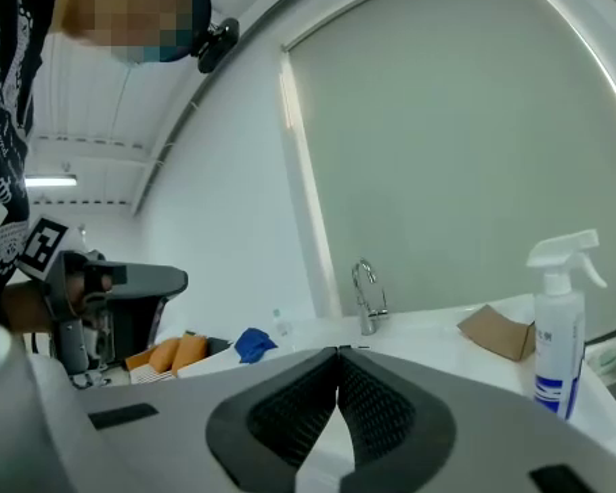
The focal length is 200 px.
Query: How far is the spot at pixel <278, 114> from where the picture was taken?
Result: 97.0 cm
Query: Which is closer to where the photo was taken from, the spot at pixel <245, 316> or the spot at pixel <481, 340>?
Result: the spot at pixel <481, 340>
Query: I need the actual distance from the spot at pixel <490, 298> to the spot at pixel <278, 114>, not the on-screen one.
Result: 130.3 cm
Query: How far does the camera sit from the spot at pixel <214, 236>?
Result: 139.4 cm
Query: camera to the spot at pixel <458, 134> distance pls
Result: 60.0 cm
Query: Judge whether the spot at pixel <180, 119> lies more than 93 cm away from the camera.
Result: yes
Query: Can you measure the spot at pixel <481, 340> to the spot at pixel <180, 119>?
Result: 285.3 cm
